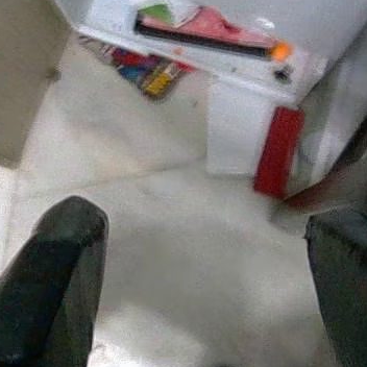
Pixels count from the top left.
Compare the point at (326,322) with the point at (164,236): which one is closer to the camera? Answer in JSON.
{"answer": "point at (326,322)"}
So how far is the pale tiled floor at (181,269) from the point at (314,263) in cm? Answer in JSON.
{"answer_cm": 57.6}
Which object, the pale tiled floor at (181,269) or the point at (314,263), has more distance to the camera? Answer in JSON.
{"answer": "pale tiled floor at (181,269)"}
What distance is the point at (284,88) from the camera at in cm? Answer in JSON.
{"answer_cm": 61.2}
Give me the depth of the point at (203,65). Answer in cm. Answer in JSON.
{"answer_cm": 63.0}
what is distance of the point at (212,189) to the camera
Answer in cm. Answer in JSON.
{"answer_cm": 67.5}
